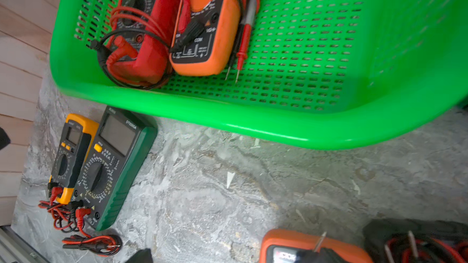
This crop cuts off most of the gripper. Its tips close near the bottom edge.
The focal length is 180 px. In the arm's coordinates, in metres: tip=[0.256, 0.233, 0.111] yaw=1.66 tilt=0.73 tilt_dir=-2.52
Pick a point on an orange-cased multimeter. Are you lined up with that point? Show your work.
Orange-cased multimeter: pixel (270, 241)
Going straight down, the gripper lands at: (268, 233)
Error right in the picture ≈ 0.003 m
Error up in the picture ≈ -0.005 m
Picture right, in the arm's axes = (cos(yaw), sin(yaw)) = (cos(1.66), sin(1.66)) = (-0.089, 0.996)
Picture up, in the arm's axes = (-sin(yaw), cos(yaw)) = (-0.996, -0.089)
Move = error right * picture right + error up * picture up = 0.003 * (-0.089, 0.996) + (-0.005) * (-0.996, -0.089) = (0.005, 0.003) m
Goal = tip + move = (0.256, 0.233) + (0.005, 0.003) = (0.261, 0.236) m
Length of the move = sqrt(0.005^2 + 0.003^2) = 0.006 m
Lined up (within 0.02 m)? 0.006 < 0.02, so yes
